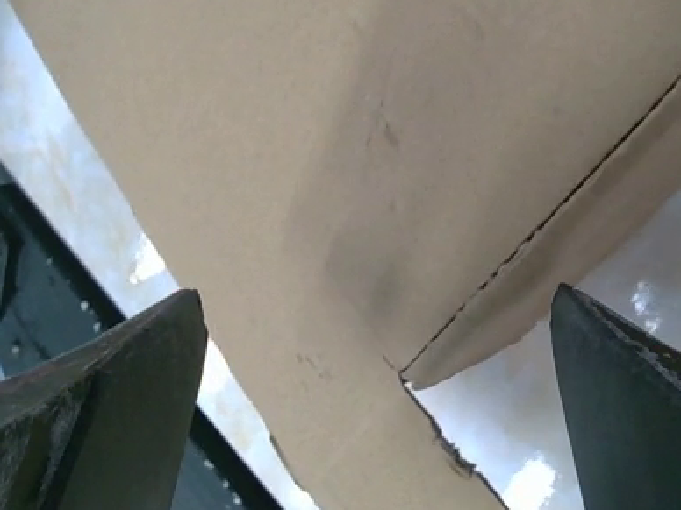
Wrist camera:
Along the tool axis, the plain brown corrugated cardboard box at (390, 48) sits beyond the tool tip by 40 millimeters.
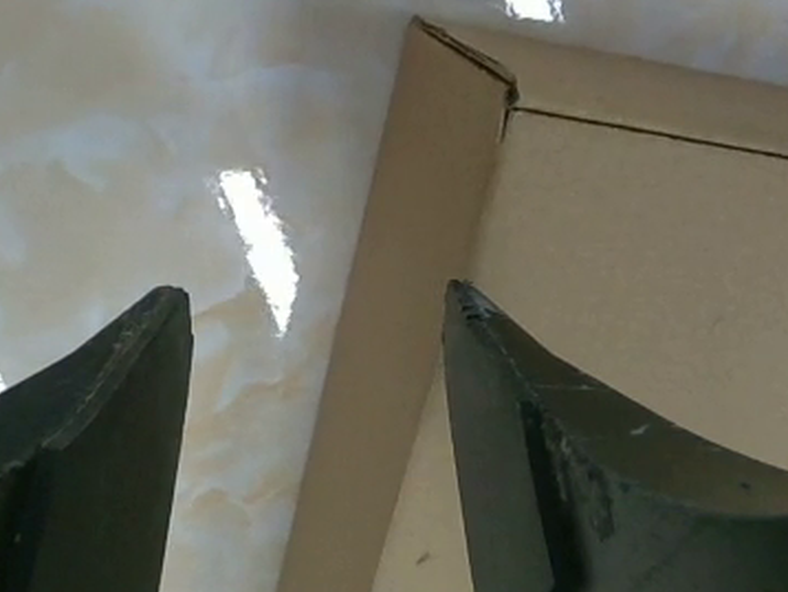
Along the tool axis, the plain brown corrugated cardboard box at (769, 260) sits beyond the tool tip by 14 millimeters.
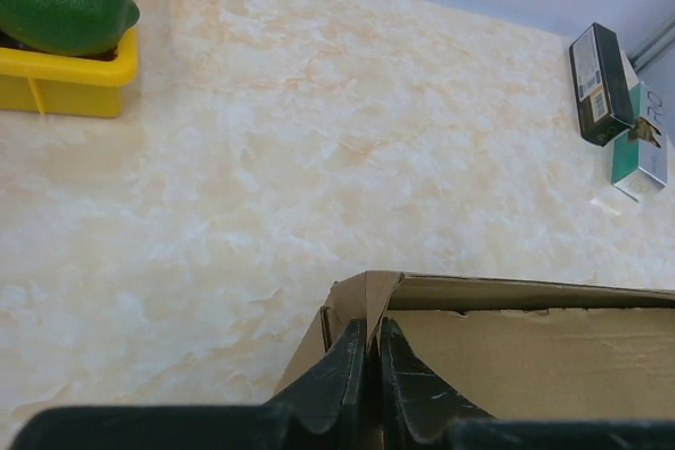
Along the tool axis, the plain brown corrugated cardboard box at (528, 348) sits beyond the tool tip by 21 millimeters.
